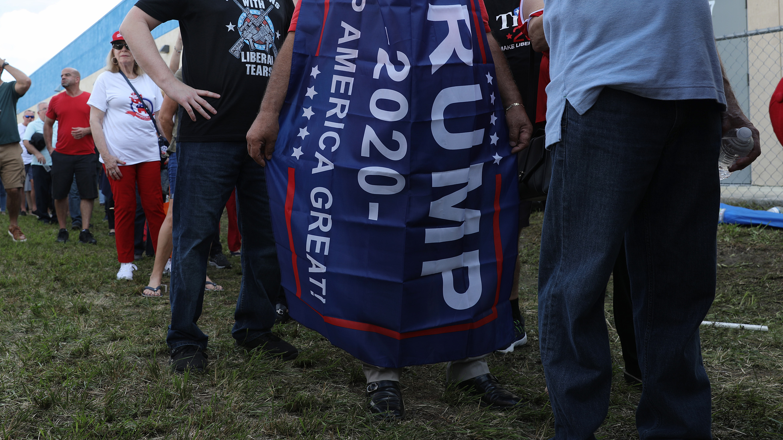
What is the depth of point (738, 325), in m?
3.23
